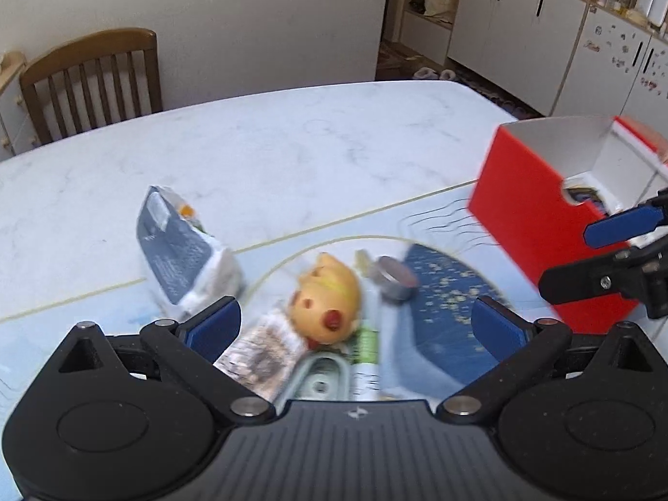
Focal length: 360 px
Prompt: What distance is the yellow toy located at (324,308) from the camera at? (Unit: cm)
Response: I'd say 21.9 centimetres.

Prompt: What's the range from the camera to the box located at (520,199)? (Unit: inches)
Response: Somewhere near 12.5 inches.

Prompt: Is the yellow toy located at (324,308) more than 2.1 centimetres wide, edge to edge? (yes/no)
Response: Yes.

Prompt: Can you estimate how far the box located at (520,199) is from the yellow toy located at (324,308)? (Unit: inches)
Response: 8.3 inches

